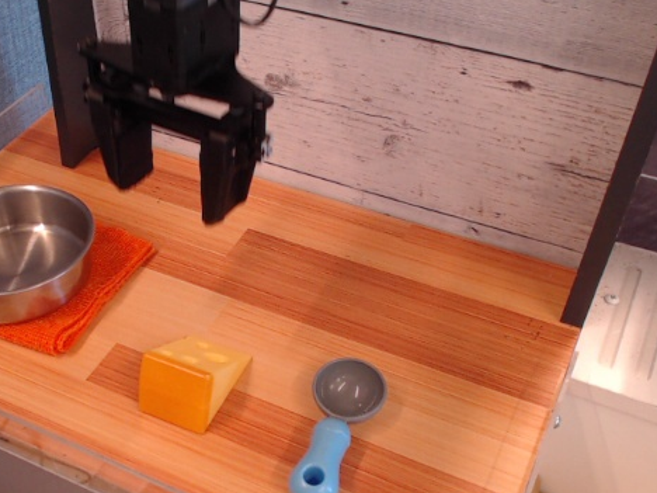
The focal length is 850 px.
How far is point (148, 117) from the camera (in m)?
0.397
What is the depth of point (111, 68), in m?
0.387
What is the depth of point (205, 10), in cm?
36.0
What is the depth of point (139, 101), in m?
0.396
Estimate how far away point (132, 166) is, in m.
0.428
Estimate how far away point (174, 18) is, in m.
0.348
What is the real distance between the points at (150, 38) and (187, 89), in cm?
2.6
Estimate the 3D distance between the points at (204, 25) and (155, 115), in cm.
5.0
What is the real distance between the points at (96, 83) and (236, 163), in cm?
8.2
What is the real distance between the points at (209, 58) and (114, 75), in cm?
5.2
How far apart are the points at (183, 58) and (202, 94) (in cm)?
1.7
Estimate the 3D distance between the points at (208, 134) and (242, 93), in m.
0.023
